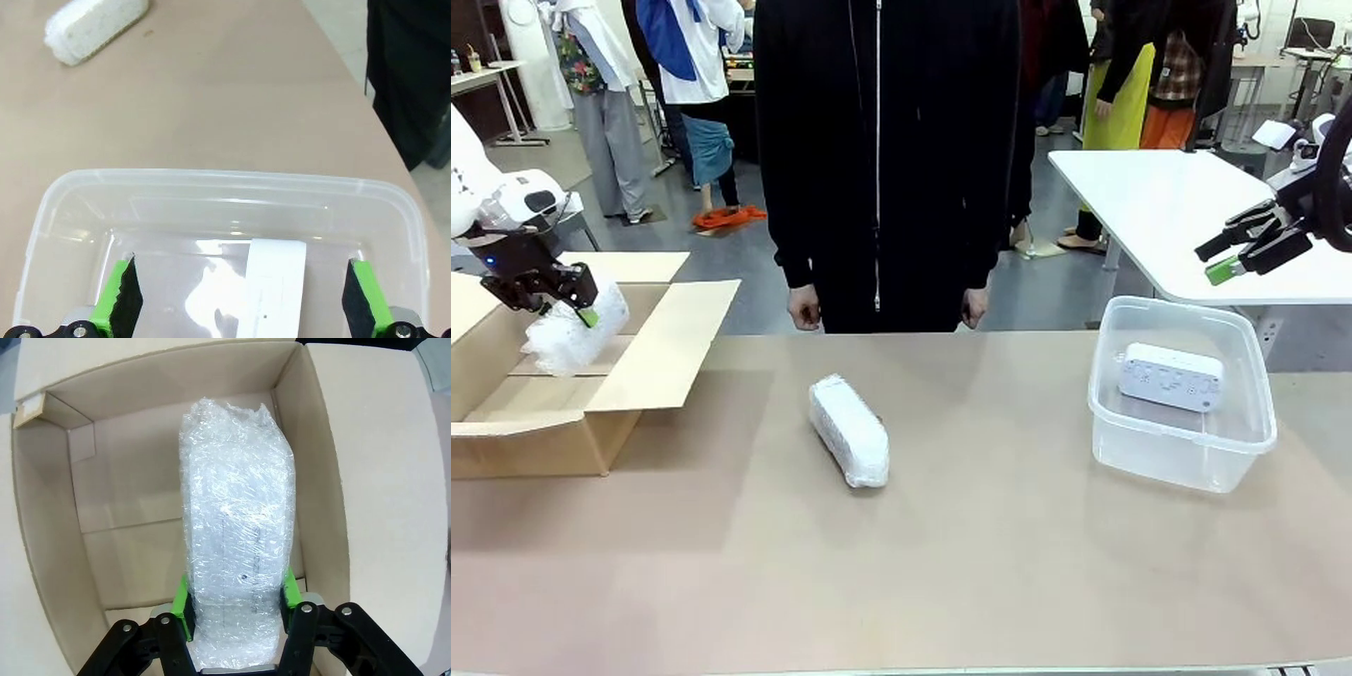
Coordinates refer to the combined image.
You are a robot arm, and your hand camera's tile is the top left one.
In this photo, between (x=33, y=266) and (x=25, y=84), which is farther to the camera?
(x=25, y=84)

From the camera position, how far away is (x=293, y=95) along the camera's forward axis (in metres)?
0.458

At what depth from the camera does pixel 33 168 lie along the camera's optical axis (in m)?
0.463

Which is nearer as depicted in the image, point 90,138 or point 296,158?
point 296,158

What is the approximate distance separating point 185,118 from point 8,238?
0.274 m

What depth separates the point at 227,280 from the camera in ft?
1.215

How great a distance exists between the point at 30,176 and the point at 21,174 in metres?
0.018

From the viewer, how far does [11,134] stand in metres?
0.496

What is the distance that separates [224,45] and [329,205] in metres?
0.296

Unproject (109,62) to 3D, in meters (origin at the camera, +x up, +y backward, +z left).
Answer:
(0.157, -0.529, 0.173)

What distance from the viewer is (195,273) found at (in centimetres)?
37.8

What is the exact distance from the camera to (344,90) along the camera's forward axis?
0.452 metres

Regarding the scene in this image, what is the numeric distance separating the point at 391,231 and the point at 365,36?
1588 mm

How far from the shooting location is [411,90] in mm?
681

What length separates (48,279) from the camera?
1.038 feet

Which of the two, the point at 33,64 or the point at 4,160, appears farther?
the point at 33,64

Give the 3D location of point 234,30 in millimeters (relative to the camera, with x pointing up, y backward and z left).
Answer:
(202, -524, -14)
